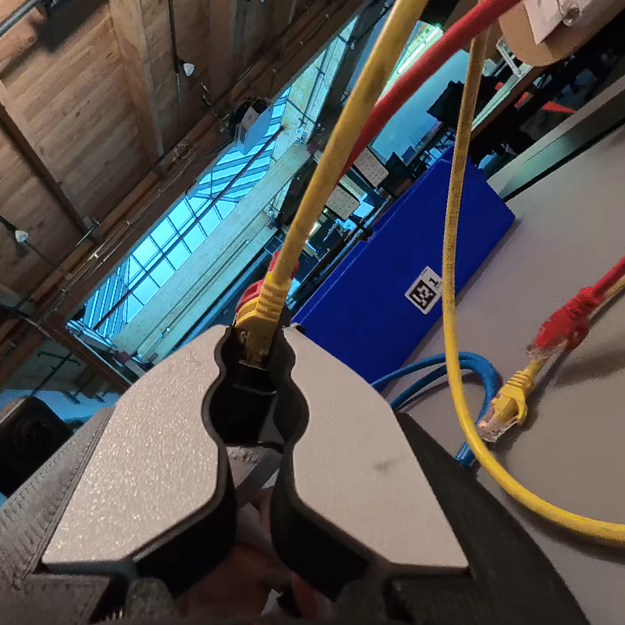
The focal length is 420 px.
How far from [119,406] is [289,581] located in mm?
164

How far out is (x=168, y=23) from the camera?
13.849 ft

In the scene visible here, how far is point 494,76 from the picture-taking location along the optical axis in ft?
13.533

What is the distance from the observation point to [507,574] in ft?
0.205

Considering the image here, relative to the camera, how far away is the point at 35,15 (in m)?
2.901

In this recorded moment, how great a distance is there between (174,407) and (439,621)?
0.063m

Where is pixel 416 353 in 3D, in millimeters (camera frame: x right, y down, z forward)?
(92, 45, 410)

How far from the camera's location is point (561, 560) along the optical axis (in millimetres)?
142

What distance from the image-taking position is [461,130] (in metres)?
0.196

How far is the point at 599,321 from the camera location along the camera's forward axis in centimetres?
23.5

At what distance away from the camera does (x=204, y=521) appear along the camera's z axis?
0.210ft

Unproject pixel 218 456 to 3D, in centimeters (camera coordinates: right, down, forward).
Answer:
(-1.9, 2.9, 7.7)
